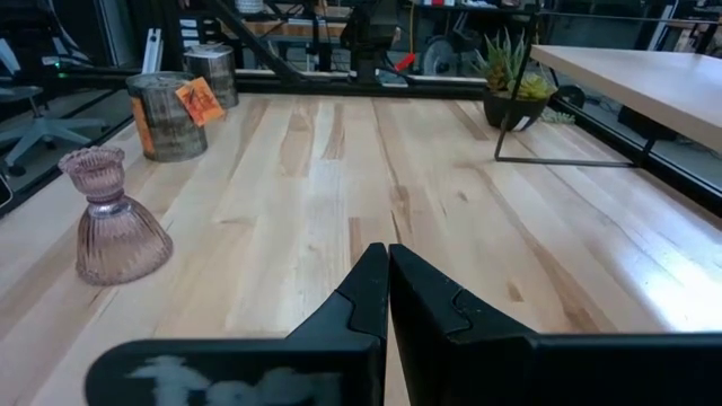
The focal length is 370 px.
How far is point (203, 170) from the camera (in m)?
0.429
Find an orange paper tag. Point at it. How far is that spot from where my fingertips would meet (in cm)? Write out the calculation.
Where the fingertips would meet: at (394, 263), depth ~ 10.9 cm
Orange paper tag: at (196, 96), depth ~ 42.5 cm
Forward = object depth - fingertip depth = 42.5 - 10.9 = 31.6 cm
Right of the fingertips ~ -19.9 cm
Down from the fingertips ~ -14.0 cm
Total distance = sqrt(forward**2 + right**2 + down**2) = sqrt(31.6**2 + (-19.9)**2 + (-14.0)**2) = 39.9 cm
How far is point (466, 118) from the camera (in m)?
0.628
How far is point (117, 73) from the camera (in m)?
0.695
